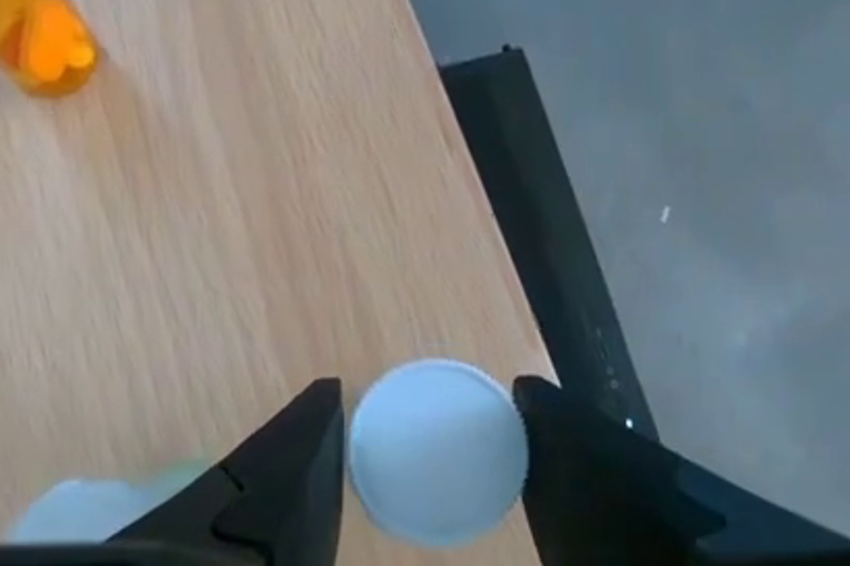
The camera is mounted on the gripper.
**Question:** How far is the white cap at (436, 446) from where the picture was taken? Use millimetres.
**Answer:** 95 millimetres.

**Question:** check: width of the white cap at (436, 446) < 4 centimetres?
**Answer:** Yes.

